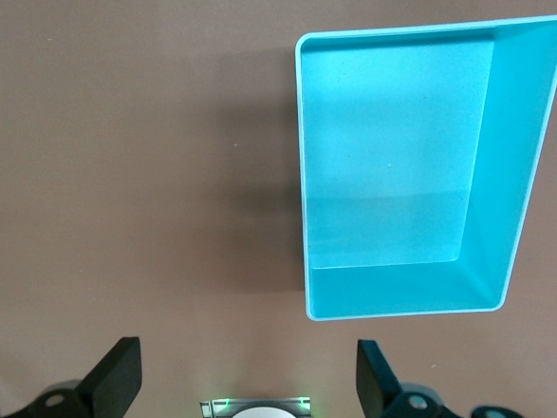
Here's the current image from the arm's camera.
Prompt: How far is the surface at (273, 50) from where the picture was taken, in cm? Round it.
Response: About 42 centimeters

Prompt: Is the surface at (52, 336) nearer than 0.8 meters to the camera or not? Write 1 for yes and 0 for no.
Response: 1

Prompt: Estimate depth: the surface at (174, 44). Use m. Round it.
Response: About 0.42 meters

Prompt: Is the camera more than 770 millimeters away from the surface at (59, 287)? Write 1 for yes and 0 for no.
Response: 0

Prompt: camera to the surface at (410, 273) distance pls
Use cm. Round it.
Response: About 52 centimeters

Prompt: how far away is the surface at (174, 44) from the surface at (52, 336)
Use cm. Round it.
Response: About 50 centimeters

